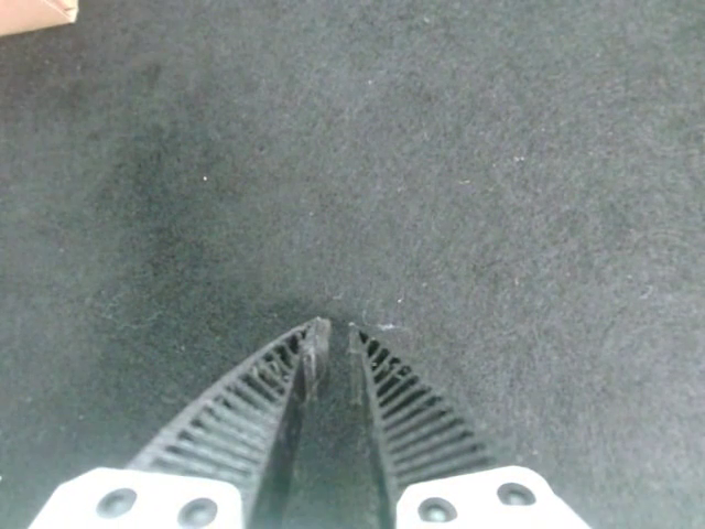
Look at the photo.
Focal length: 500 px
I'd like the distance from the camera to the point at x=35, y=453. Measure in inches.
around 6.5 in
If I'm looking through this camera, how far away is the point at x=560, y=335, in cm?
around 13.4 cm
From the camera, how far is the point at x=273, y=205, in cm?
around 15.9 cm
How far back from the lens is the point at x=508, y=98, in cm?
around 13.7 cm
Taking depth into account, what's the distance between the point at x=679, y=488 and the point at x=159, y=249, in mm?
around 166 mm
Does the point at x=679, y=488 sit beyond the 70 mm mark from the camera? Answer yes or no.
yes
